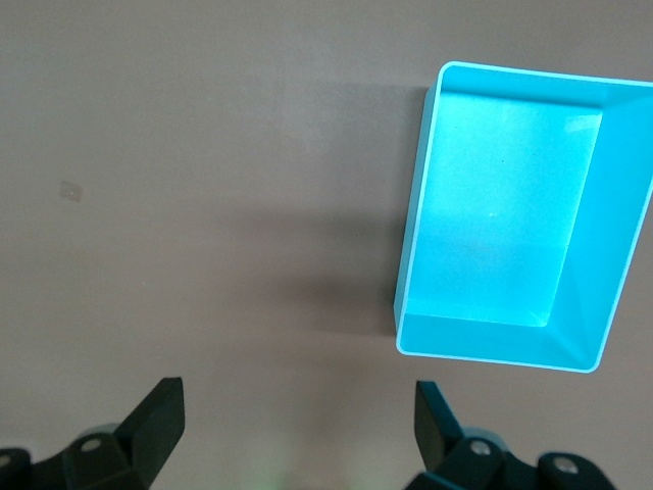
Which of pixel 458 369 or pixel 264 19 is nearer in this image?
pixel 264 19

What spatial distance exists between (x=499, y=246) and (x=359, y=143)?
233mm

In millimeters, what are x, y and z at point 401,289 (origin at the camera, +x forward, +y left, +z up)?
(487, -89, -53)

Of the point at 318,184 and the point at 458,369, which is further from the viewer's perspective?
the point at 458,369

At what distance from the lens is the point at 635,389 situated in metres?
0.575

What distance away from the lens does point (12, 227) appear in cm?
53.8

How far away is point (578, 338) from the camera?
1.633ft

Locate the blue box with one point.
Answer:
(429,184)

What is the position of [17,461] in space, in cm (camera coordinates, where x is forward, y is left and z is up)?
(11.2, 8.8, -6.1)

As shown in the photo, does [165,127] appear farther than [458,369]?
No

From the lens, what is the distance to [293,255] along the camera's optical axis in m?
0.539

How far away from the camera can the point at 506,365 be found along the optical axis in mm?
570

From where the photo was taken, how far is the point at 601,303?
46.1 centimetres

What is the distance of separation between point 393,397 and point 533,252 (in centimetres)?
28.7

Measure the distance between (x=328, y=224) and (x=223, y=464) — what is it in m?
0.419

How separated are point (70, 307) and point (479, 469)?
0.622m

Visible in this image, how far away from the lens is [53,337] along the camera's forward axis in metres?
0.574

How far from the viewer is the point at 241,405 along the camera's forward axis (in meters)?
0.593
